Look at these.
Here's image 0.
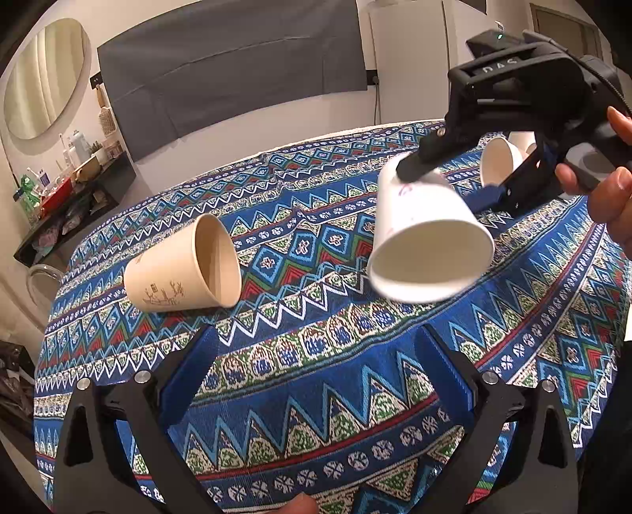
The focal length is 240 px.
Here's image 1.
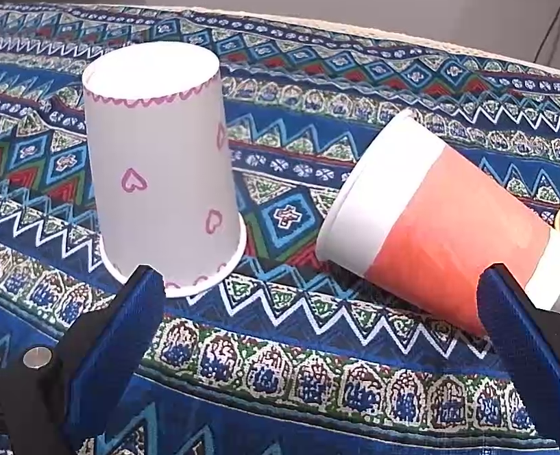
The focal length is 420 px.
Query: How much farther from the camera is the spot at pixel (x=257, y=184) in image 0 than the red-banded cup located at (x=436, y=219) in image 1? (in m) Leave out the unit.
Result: 0.187
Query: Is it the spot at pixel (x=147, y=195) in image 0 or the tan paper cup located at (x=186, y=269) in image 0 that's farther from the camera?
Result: spot at pixel (x=147, y=195) in image 0
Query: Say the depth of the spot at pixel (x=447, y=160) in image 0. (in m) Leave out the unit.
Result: 0.113
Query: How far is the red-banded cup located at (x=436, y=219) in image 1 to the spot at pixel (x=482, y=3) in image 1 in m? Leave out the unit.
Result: 1.051
